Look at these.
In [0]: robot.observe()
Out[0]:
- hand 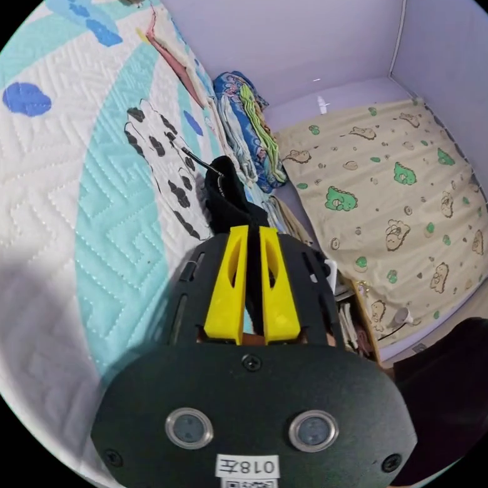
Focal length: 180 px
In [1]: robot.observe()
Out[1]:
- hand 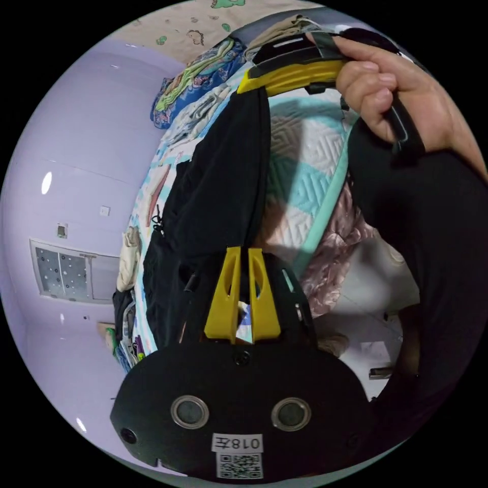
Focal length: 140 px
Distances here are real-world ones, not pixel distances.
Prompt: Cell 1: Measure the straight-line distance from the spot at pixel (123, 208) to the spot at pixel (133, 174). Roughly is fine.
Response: approx. 0.6 m

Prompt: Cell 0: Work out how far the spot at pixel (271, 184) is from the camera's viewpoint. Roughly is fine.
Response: approx. 1.8 m

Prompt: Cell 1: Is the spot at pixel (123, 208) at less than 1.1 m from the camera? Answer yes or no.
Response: no

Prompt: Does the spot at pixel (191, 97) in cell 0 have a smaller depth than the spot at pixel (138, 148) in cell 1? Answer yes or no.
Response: yes

